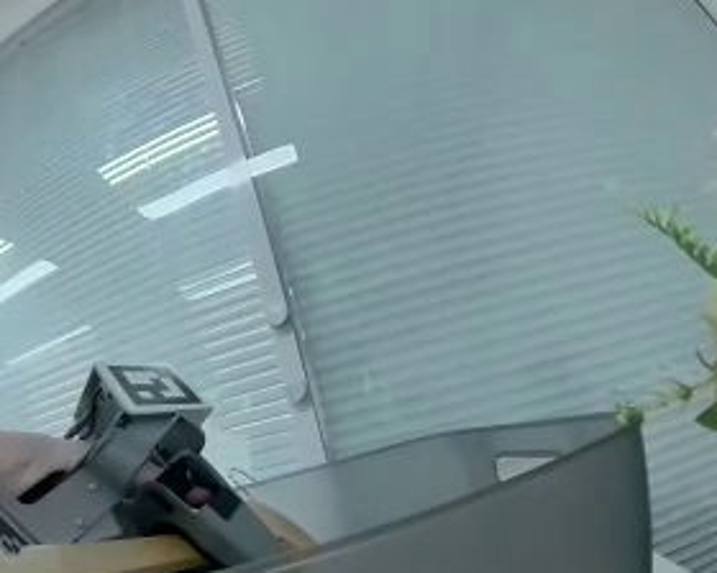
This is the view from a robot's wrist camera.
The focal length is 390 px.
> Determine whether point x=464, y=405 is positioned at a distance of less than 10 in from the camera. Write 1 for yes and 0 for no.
0
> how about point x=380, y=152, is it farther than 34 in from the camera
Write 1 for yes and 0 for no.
0
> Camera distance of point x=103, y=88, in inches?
Approx. 28.8 in
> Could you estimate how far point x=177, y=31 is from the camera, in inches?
Approx. 29.9 in
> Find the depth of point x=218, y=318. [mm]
Approx. 548 mm
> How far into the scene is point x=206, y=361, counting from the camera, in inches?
Approx. 20.8 in
